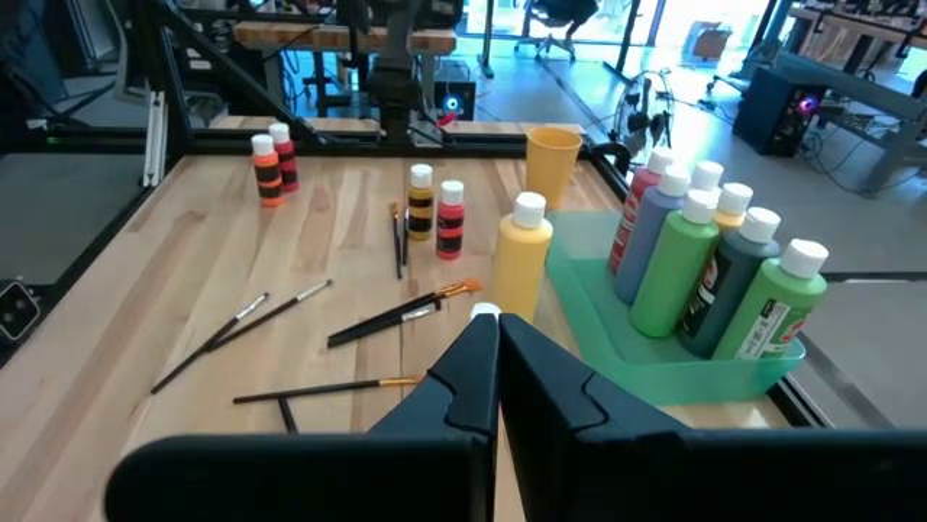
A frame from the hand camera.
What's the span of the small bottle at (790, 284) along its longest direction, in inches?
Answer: 4.4 inches
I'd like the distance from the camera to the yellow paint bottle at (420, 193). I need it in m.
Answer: 0.592 meters
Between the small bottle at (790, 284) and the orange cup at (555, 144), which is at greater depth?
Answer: The orange cup
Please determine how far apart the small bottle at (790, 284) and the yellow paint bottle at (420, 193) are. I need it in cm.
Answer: 39.7 centimeters
